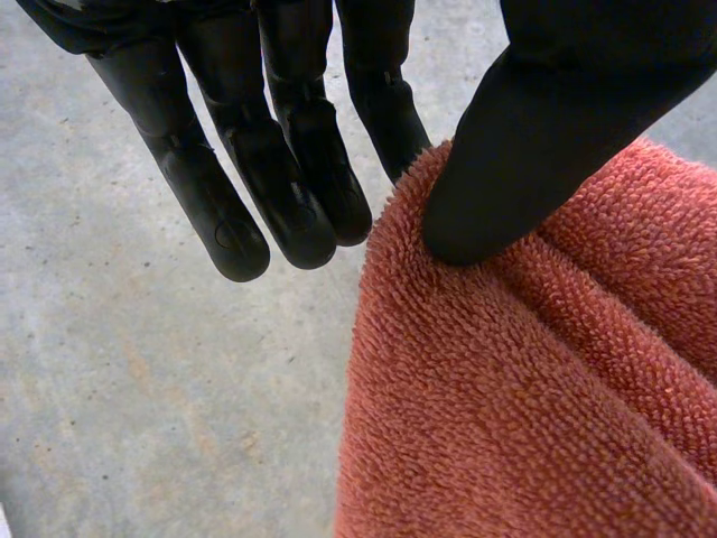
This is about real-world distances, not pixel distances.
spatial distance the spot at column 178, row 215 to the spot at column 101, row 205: 13.0 cm
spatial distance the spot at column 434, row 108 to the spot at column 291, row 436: 69.1 cm
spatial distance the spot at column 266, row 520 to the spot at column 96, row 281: 45.8 cm
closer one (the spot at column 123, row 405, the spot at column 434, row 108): the spot at column 123, row 405
